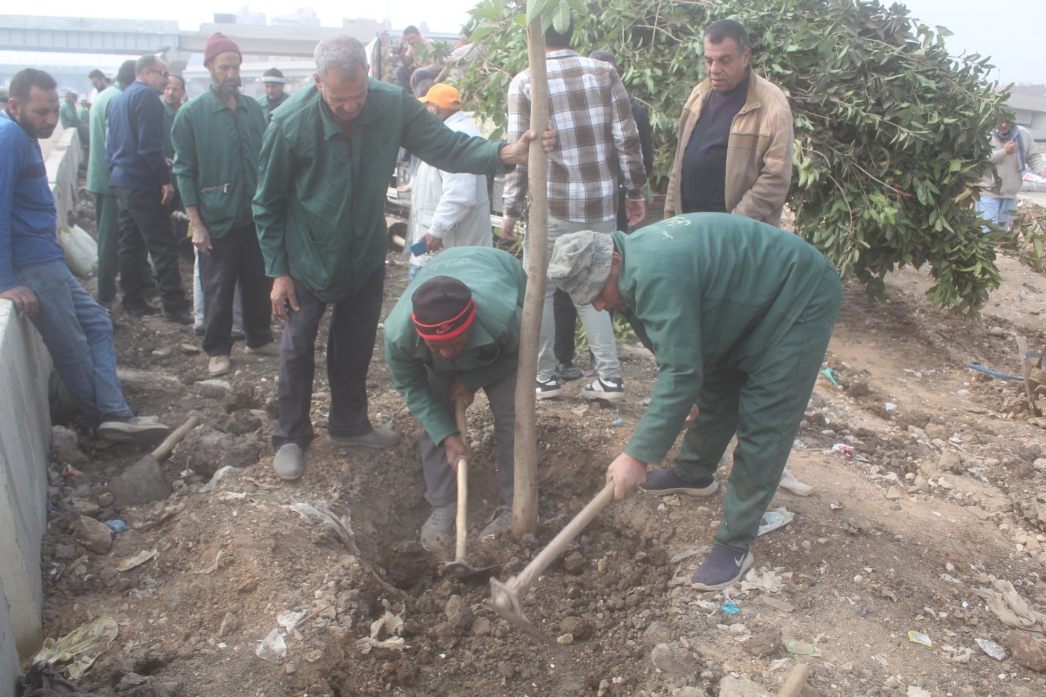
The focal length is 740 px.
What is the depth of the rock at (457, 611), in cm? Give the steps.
Opposite edges: (458, 595), (458, 628)
Physical span ≈ 13.2 cm
Span in the image = 628 - 595 = 33 px
Distance = focal length * physical span / span in the image = 740 * 13.2 / 33 = 296.0 cm
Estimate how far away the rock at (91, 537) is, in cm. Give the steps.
Opposite edges: (78, 518), (109, 550)
Physical span ≈ 19.0 cm
Span in the image = sqrt((109 - 78)^2 + (550 - 518)^2) = 45 px
Distance = focal length * physical span / span in the image = 740 * 19.0 / 45 = 312.4 cm
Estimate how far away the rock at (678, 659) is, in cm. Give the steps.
Opposite edges: (652, 649), (698, 672)
Physical span ≈ 18.2 cm
Span in the image = sqrt((698 - 652)^2 + (672 - 649)^2) = 51 px
Distance = focal length * physical span / span in the image = 740 * 18.2 / 51 = 264.1 cm
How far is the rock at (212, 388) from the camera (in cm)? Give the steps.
Opposite edges: (193, 385), (231, 389)
Physical span ≈ 25.0 cm
Span in the image = sqrt((231 - 193)^2 + (389 - 385)^2) = 38 px
Distance = focal length * physical span / span in the image = 740 * 25.0 / 38 = 486.8 cm
